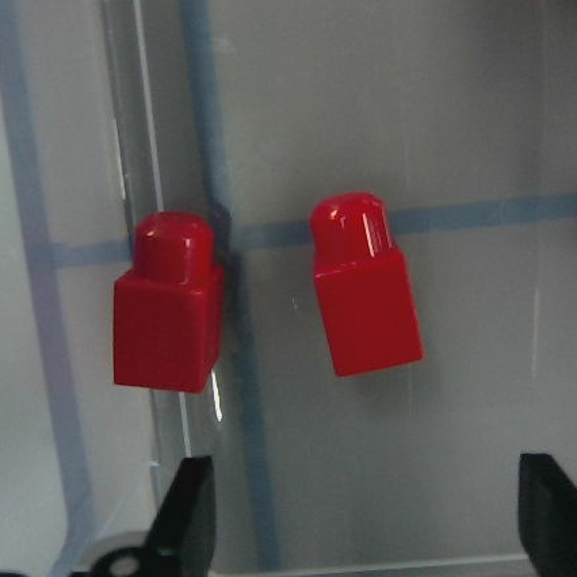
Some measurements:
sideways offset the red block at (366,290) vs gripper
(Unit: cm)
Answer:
right 0.4
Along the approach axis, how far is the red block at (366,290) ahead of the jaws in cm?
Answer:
4.9
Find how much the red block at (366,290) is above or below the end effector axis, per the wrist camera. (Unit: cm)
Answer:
up 4.0
